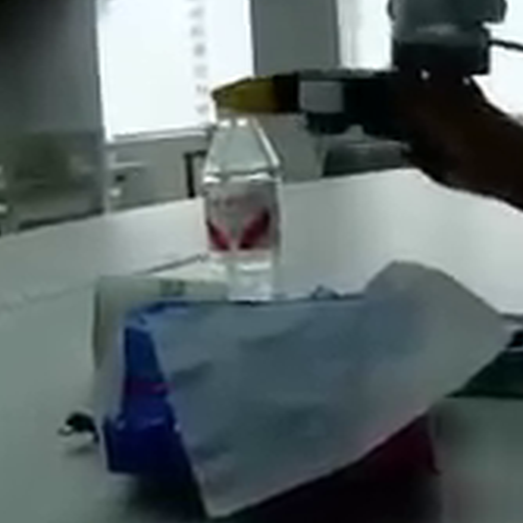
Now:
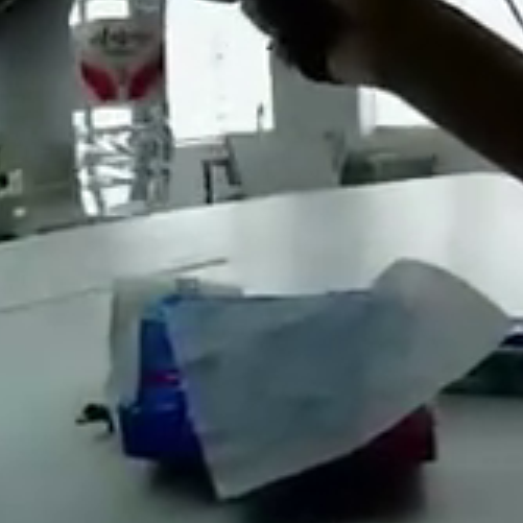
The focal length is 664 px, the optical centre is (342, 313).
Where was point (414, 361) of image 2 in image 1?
[410, 370]
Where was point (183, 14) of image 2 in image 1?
[160, 3]
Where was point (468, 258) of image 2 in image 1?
[457, 253]
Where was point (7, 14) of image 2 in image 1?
out of view
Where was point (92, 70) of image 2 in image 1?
moved
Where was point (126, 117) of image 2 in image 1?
moved
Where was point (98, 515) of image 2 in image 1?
out of view
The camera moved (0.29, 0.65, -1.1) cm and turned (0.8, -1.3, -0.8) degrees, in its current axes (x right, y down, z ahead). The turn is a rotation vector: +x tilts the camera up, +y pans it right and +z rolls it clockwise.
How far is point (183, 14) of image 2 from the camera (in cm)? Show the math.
In image 1: (160, 3)
Lens distortion: too large to triangulate
Estimated depth ~ 417.2 cm
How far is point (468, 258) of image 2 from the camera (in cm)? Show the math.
In image 1: (457, 253)
Lens distortion: small
Without the rotation = (457, 253) rotated by (-0.8, 1.3, 0.8) degrees = (473, 264)
Disparity in y = 264 - 258 = 6 px, too small to triangulate
Estimated depth ~ 73.3 cm
